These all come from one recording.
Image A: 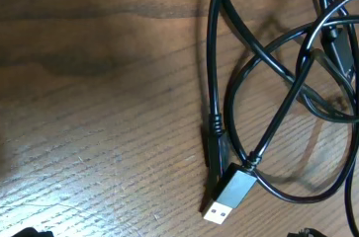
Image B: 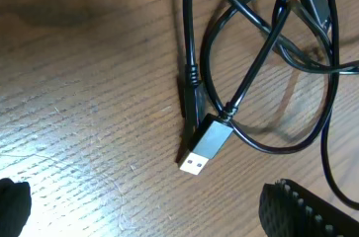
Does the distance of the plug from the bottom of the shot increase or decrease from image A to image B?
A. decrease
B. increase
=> B. increase
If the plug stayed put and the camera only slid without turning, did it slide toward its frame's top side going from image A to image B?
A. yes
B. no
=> B. no
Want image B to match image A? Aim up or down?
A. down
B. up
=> B. up
